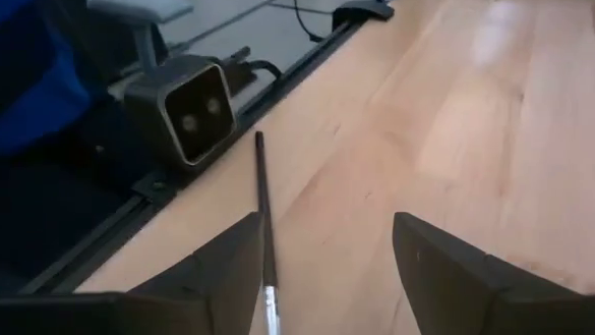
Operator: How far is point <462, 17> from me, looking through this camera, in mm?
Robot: 336
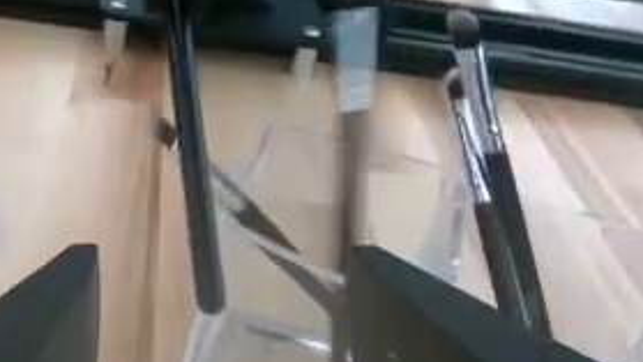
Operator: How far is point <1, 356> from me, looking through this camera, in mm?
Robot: 66
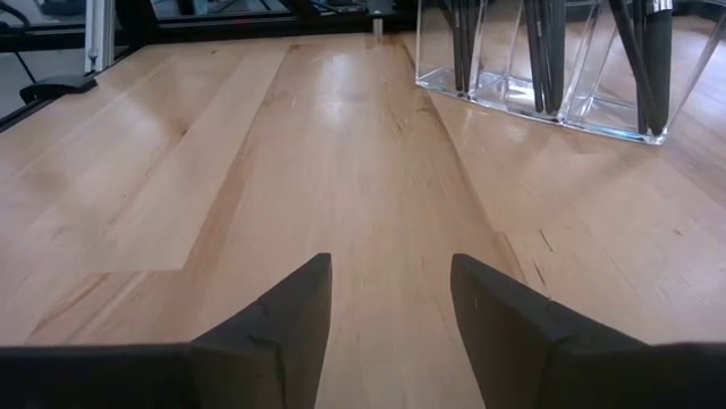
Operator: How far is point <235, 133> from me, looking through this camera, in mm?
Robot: 261
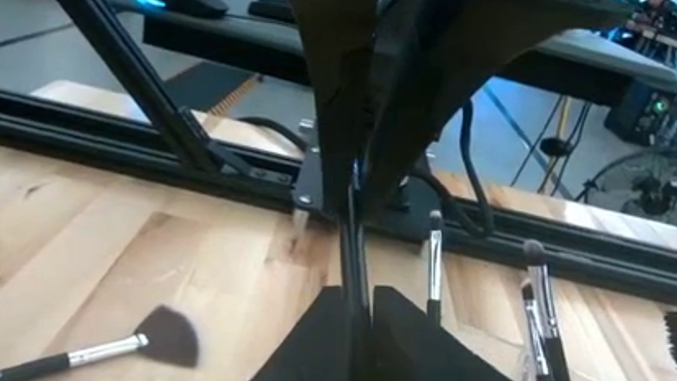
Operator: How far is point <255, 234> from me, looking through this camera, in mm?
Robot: 402
